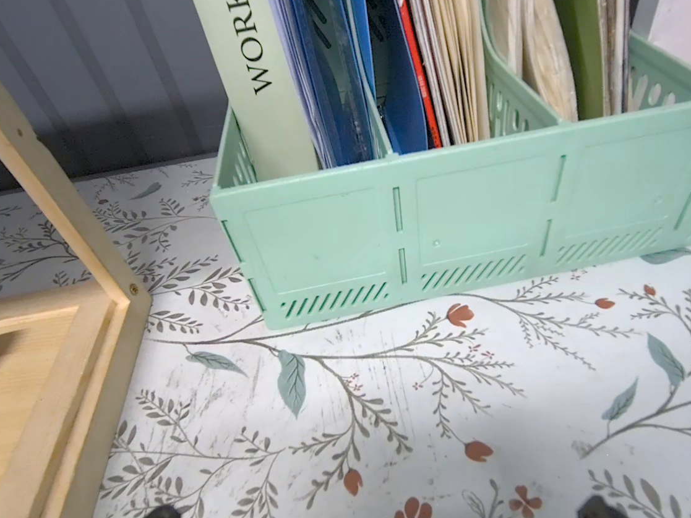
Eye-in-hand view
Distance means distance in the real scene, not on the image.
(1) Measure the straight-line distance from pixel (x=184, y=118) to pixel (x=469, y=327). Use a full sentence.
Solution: Measured point to point, pixel (x=184, y=118) and pixel (x=469, y=327) are 36.2 cm apart.
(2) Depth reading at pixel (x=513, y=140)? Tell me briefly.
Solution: The depth at pixel (x=513, y=140) is 19.3 cm.
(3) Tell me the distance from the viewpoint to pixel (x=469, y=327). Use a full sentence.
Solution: From where the picture was taken, pixel (x=469, y=327) is about 23.6 cm away.
